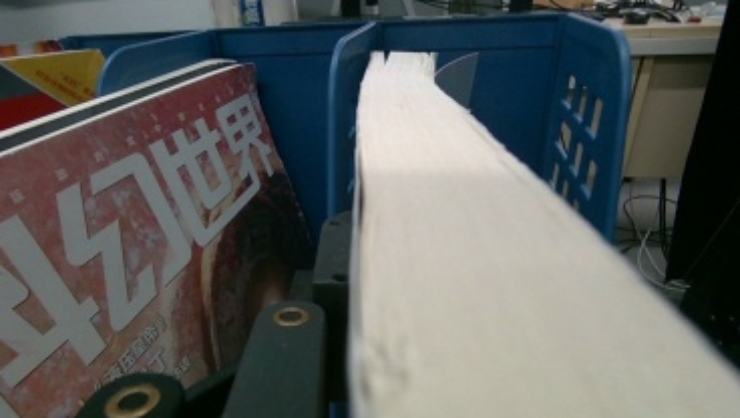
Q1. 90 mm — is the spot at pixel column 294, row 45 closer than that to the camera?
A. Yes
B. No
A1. B.

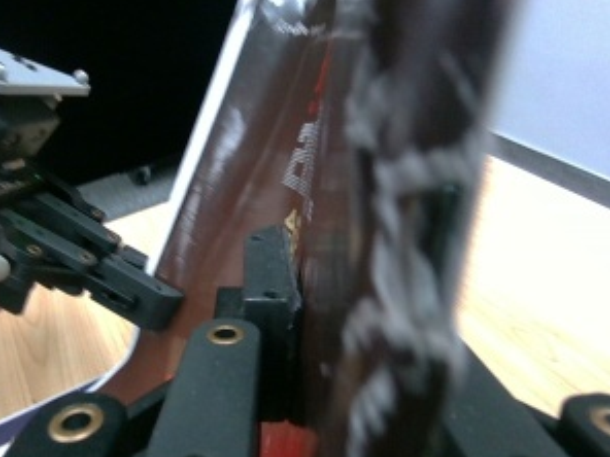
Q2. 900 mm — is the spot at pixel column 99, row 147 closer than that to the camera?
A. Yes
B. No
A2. B.

